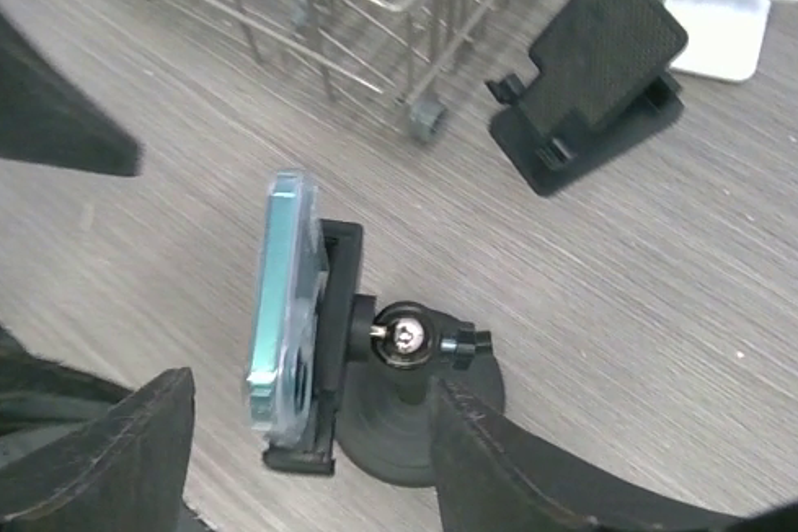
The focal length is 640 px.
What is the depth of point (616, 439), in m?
0.383
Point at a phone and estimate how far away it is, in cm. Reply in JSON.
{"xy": [292, 257], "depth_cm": 17.1}
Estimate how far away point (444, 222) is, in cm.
43.2
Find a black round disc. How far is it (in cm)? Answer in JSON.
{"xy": [384, 434], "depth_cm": 39.3}
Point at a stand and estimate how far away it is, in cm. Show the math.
Location: (604, 93)
Endpoints: (510, 162), (668, 14)
Apparent size = √((668 − 510)² + (162 − 14)²) = 216 px
Physical size ≈ 12.9 cm
Depth = focal length × physical size / apparent size = 640 × 12.9 / 216 = 38.2 cm
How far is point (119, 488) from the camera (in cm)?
9.7
